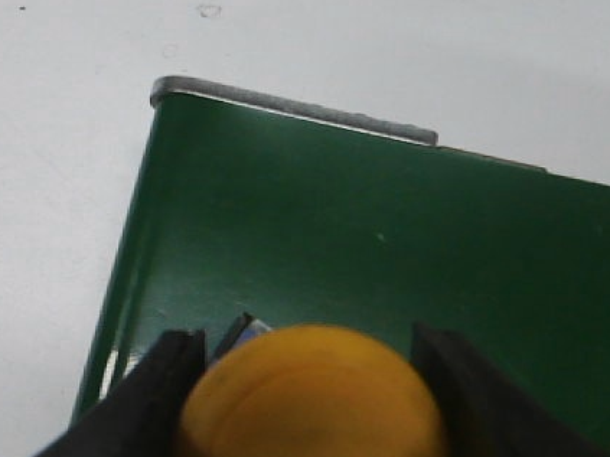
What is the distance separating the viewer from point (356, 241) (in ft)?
0.624

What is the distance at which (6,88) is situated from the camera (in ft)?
0.861

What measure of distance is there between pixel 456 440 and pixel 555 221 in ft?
0.368

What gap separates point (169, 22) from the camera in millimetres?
277

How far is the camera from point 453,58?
11.31 inches

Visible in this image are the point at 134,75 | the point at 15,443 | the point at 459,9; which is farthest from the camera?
the point at 459,9

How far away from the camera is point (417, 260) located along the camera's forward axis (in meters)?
0.191

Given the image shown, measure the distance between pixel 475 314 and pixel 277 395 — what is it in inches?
4.04

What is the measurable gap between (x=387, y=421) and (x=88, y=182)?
187mm

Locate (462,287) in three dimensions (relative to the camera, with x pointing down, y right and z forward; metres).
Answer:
(0.016, 0.042, 0.190)

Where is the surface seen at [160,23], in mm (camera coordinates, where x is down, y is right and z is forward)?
(-80, -56, 276)

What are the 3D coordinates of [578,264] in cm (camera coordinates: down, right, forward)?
(1.0, 7.5, 19.6)

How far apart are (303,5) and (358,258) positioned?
13.9 cm

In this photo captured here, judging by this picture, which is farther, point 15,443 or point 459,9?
point 459,9

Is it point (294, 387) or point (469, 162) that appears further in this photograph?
point (469, 162)

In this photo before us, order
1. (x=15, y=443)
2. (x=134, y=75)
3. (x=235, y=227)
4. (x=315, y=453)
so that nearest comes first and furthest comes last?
(x=315, y=453) → (x=235, y=227) → (x=15, y=443) → (x=134, y=75)

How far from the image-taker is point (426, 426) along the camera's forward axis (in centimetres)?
10.2

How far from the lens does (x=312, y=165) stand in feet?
0.636

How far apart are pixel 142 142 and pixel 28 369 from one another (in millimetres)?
89

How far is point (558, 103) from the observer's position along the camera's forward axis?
28.7 centimetres

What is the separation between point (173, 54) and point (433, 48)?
0.104 meters

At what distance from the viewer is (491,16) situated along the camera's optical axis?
0.294 meters

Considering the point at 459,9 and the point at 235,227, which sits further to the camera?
the point at 459,9
